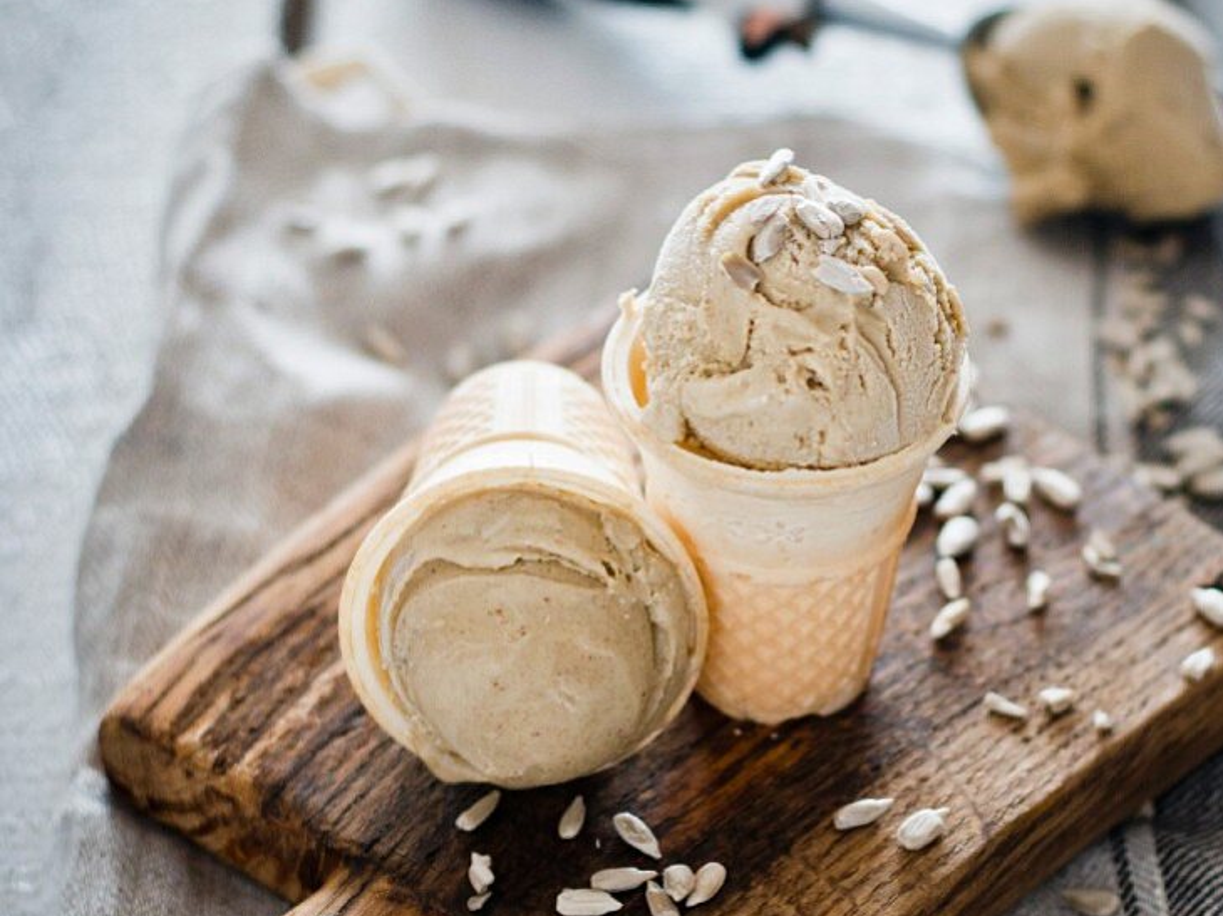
- Ignore everything else; how wide is the scoop of ice cream at (798, 327)? Give it in inches. Answer in a sentence.
- Measured across, the scoop of ice cream at (798, 327) comes to 1.9 inches.
- Does a 1 inch opening suffice to grasp the tipped-over cone cup at (523, 593) across its width? Yes or no?
- no
- Give me the depth of the wooden cutting board. Give it in inches. Answer in a sentence.
- From the viewpoint of this photo, the wooden cutting board is 20.3 inches away.
